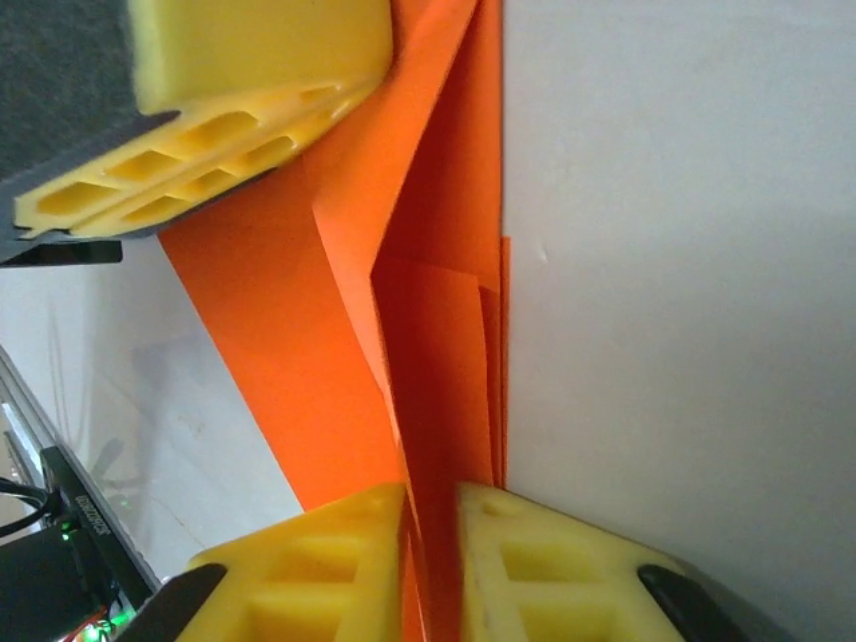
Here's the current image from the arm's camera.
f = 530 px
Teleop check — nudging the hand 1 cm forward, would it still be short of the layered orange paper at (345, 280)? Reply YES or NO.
YES
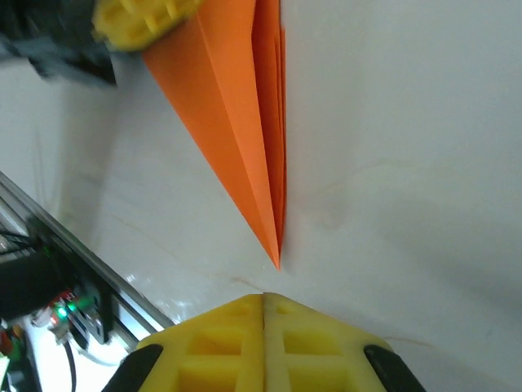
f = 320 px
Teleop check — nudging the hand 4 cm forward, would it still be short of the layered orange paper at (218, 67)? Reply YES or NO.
YES
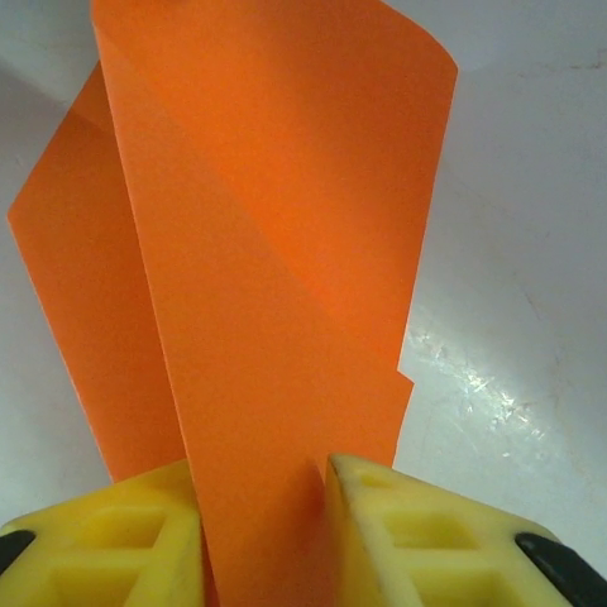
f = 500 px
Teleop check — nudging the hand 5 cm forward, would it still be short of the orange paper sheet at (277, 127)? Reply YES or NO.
YES
